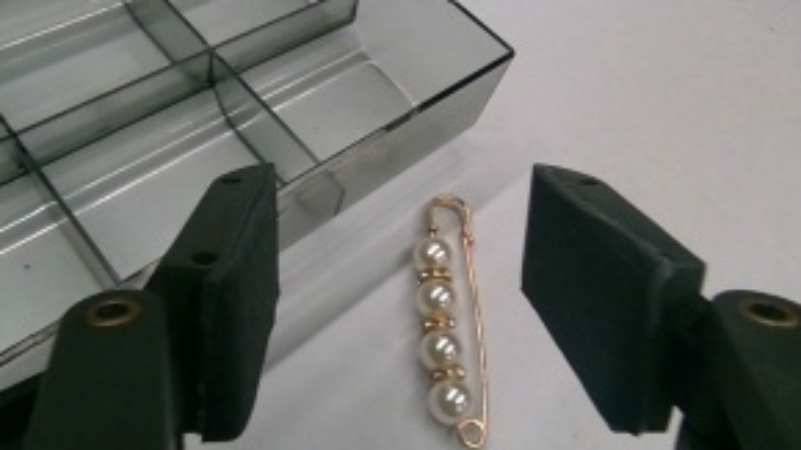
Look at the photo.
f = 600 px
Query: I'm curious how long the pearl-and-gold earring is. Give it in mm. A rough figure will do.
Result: Probably 73 millimeters.
